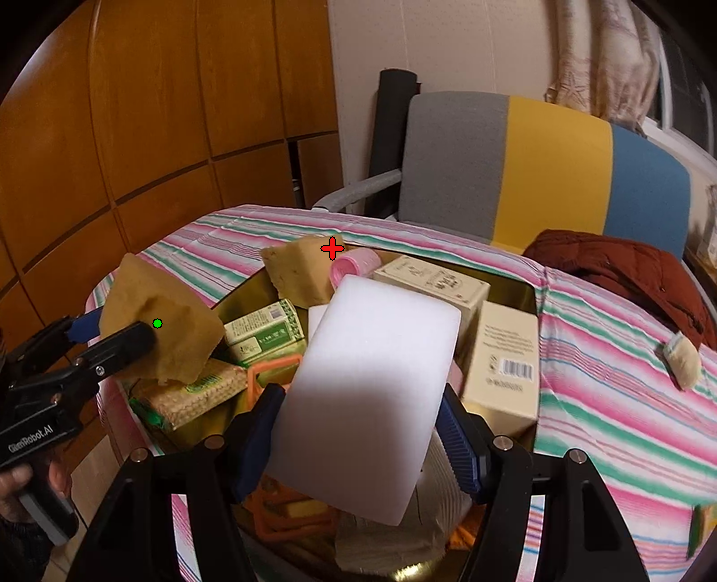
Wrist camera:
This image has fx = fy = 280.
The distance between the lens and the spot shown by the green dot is 12.4 cm.
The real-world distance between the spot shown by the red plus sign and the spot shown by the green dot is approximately 19.6 cm.
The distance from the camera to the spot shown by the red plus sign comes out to 28.4 cm.
